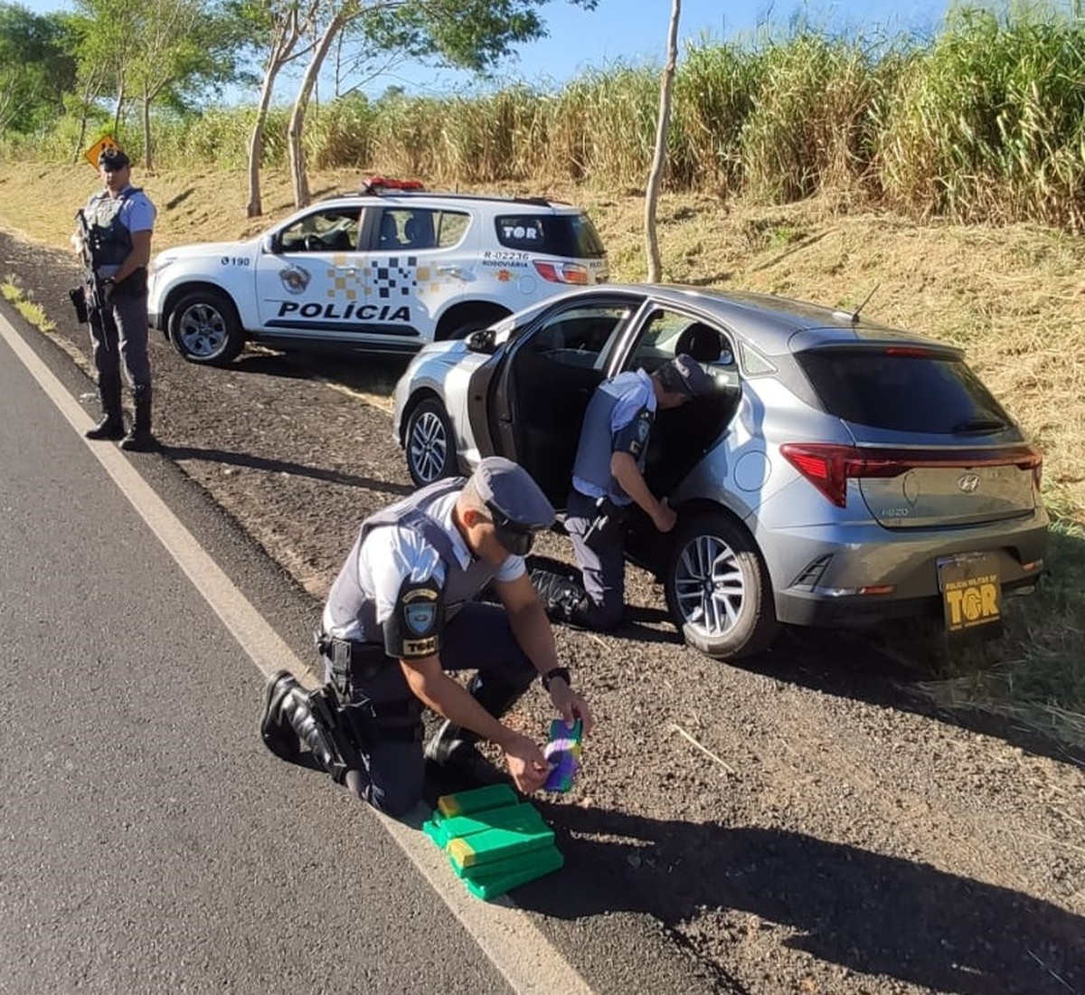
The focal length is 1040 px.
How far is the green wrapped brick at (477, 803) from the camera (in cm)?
309.2
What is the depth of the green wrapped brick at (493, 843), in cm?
284.0
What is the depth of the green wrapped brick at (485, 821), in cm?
296.3
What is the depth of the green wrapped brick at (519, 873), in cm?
283.6
